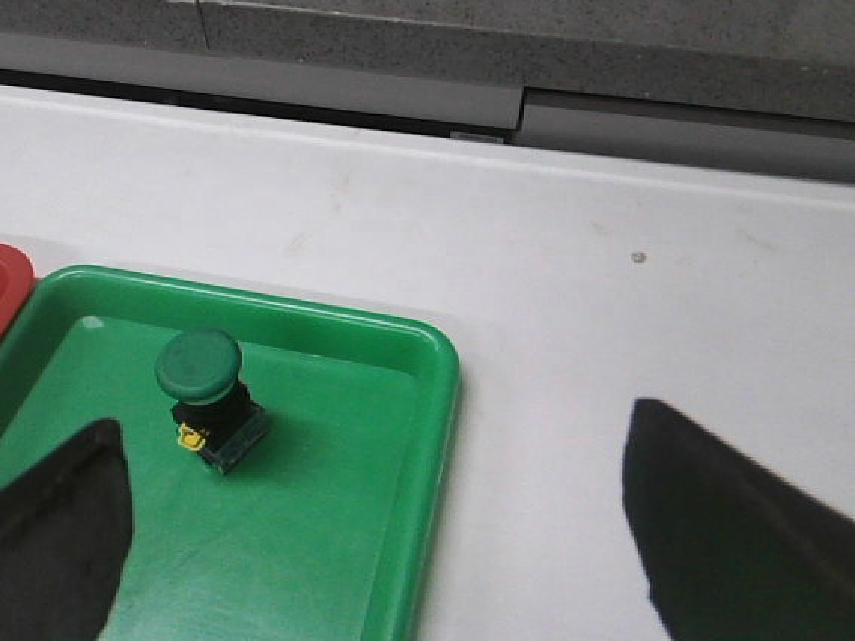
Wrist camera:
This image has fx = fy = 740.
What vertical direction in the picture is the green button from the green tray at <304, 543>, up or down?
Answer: Up
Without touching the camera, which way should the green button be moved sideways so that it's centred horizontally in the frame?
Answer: Right
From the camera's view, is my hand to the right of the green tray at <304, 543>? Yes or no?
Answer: Yes
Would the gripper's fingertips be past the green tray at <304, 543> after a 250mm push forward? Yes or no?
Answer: Yes
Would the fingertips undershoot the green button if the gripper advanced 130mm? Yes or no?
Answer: Yes
